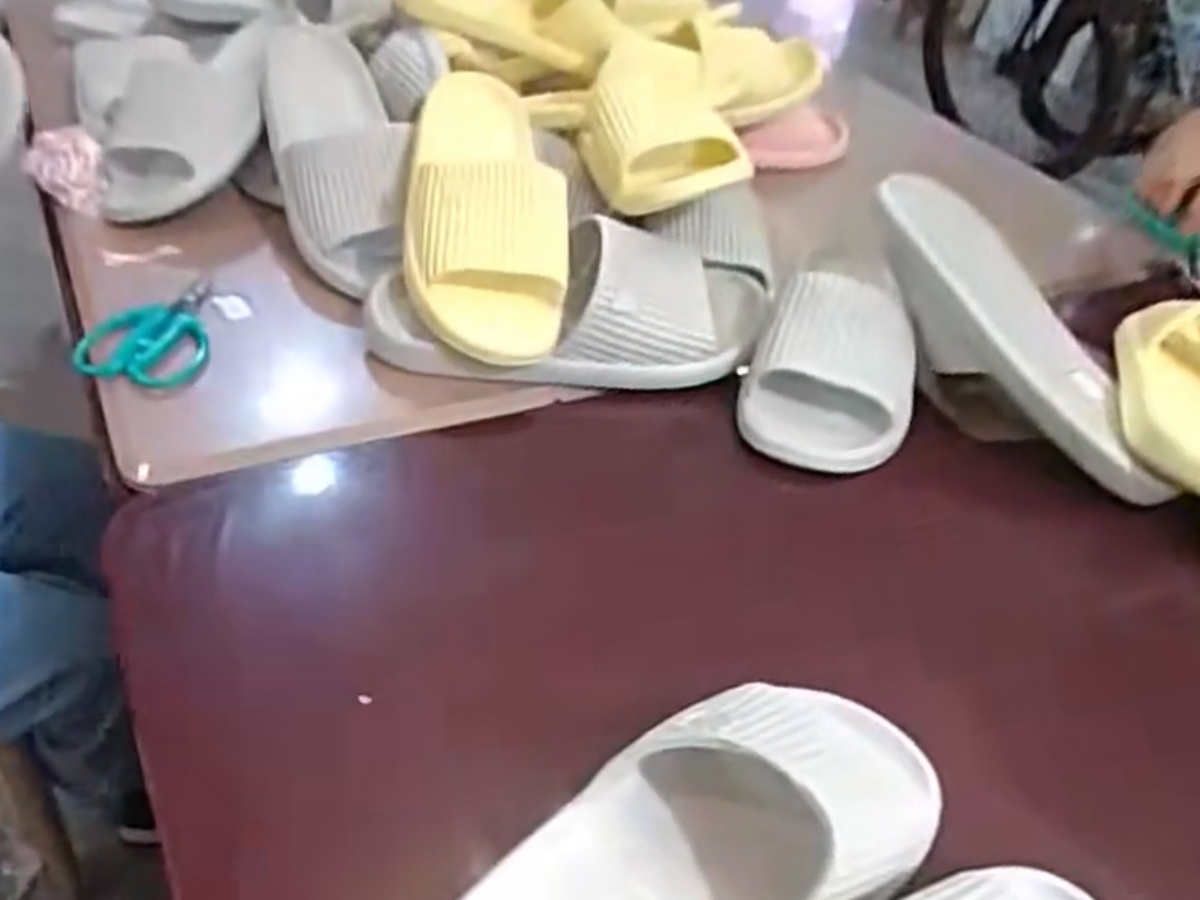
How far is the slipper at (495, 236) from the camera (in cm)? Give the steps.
Edges: (486, 73), (486, 362)
True size across the view ≈ 20.6 cm
Size in pixels = 362 - 73 = 289 px
Focal length ≈ 970 px
Distance = focal length × true size / size in pixels = 970 × 20.6 / 289 = 69.1 cm
